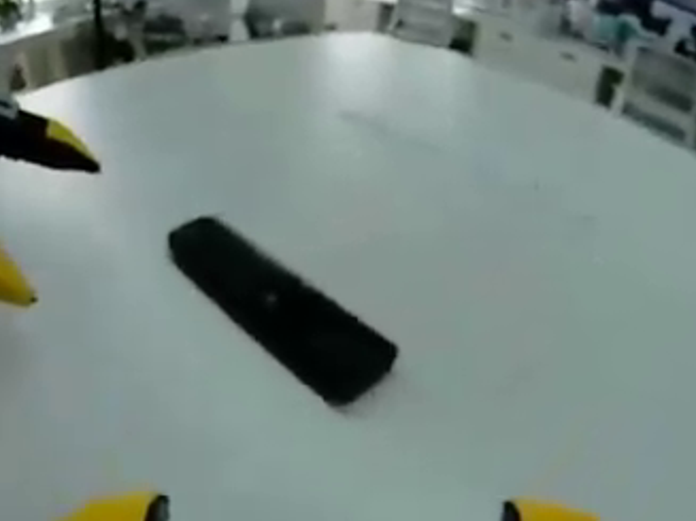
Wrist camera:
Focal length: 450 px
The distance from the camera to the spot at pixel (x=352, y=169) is 36.8 cm.
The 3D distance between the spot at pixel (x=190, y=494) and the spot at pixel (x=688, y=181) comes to 69.3 cm.
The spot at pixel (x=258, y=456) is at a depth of 16.1 cm.
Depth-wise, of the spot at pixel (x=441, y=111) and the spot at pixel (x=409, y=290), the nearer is the spot at pixel (x=409, y=290).
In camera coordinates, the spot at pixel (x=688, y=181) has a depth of 50.9 cm.
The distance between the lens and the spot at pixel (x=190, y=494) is 14.3 cm.
